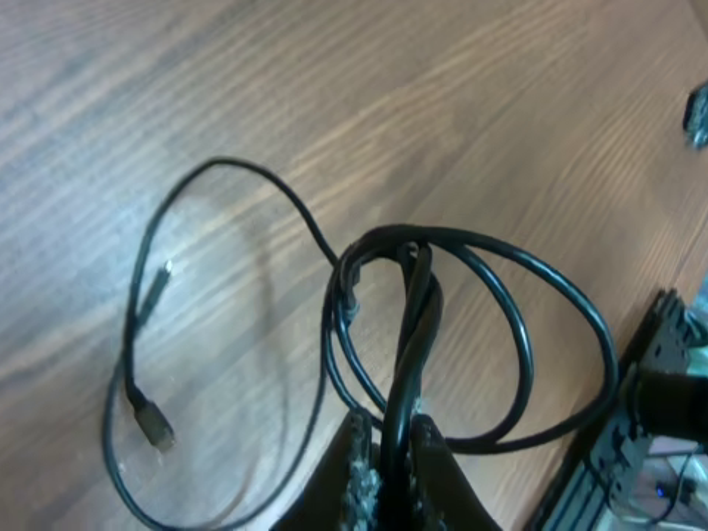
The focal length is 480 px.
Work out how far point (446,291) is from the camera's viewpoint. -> Looks like 404 millimetres.
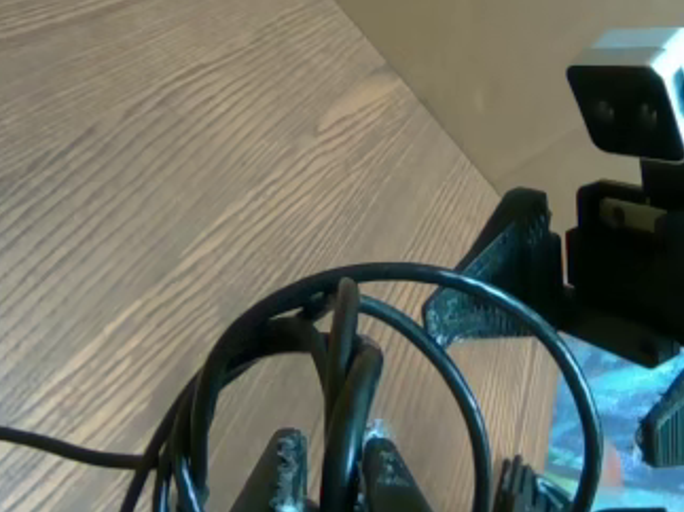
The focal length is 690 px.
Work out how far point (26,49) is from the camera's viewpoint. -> Looks like 518 millimetres.
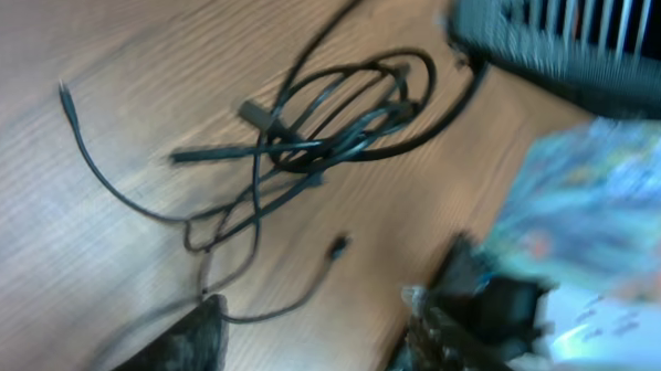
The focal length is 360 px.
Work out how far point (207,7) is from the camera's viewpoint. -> Looks like 437 millimetres.
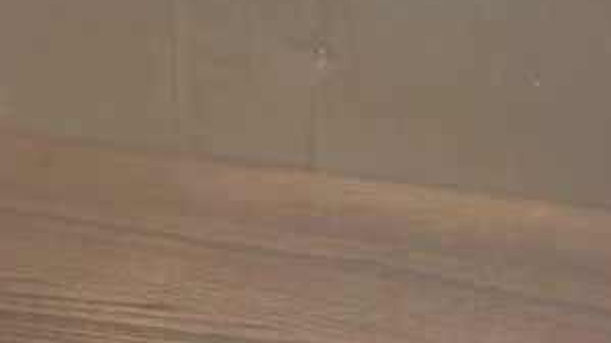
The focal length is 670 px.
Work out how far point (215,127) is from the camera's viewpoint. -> Looks like 676 millimetres.
